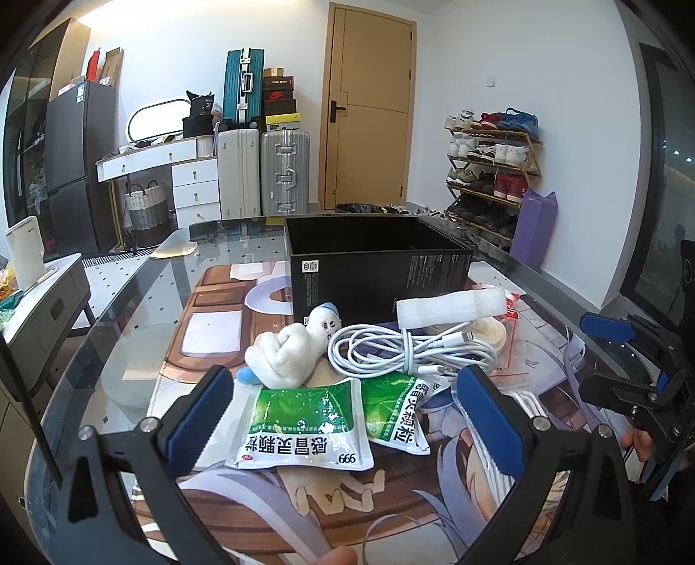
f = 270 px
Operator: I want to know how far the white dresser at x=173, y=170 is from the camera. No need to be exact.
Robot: 57 inches.
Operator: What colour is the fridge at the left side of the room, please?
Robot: The fridge is dark grey.
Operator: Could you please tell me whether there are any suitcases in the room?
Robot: Yes, there are suitcases standing near the back wall.
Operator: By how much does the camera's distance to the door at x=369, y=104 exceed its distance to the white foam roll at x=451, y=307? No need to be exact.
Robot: Something like 74 inches.
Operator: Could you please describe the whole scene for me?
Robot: A glass table with an illustrated mat holds an open box, a small plush toy, coiled cables, a soft-looking roll and a couple of packets, with gripper jaws in the foreground. Behind the table is a room with a closed door, suitcases, a fridge, a set of drawers and a rack full of shoes.
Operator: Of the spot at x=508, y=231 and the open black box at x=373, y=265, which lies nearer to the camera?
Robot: Pretty sure it's the open black box at x=373, y=265.
